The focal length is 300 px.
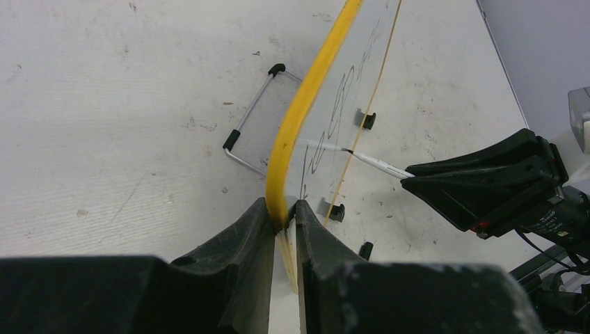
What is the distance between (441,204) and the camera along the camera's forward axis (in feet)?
1.04

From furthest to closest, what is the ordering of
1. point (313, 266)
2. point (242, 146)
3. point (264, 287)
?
point (242, 146) → point (264, 287) → point (313, 266)

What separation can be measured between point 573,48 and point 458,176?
0.67 meters

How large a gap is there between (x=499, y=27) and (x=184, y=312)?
1.03 metres

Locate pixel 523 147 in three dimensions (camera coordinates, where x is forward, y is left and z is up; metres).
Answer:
(0.276, -0.214, 0.021)

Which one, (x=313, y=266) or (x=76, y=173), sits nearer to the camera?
(x=313, y=266)

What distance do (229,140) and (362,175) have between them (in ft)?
0.66

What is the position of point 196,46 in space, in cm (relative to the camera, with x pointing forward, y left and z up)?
(37.6, 12.2, 15.6)

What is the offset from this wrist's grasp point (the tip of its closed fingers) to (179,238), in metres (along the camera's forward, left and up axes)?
(0.160, 0.113, -0.053)

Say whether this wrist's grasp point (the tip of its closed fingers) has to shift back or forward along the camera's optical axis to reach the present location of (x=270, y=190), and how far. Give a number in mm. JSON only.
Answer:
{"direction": "back", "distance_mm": 43}

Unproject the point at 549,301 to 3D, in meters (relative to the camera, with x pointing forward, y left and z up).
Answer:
(0.503, -0.434, -0.221)

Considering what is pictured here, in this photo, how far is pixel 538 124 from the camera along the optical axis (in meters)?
0.75

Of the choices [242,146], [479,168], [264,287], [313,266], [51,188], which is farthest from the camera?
[242,146]

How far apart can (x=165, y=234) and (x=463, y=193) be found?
0.30 metres

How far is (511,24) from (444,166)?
28.28 inches

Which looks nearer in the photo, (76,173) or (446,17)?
(76,173)

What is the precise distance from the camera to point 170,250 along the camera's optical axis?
304mm

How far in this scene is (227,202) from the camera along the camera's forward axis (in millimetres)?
342

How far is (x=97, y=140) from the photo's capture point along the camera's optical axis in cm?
30.0

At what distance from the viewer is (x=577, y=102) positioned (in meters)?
0.23

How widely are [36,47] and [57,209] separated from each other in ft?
0.55

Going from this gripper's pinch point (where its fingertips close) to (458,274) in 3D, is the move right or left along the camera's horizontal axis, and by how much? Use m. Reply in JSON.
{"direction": "right", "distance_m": 0.023}

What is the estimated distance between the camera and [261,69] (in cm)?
41.0

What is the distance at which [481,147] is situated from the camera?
1.952 feet

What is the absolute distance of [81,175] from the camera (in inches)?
11.26

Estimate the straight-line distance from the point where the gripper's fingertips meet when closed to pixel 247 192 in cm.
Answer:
21.2

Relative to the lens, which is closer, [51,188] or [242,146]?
[51,188]
